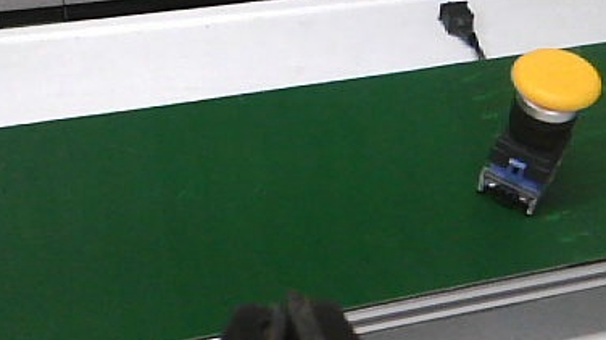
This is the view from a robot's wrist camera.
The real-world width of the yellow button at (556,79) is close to 3.5cm.
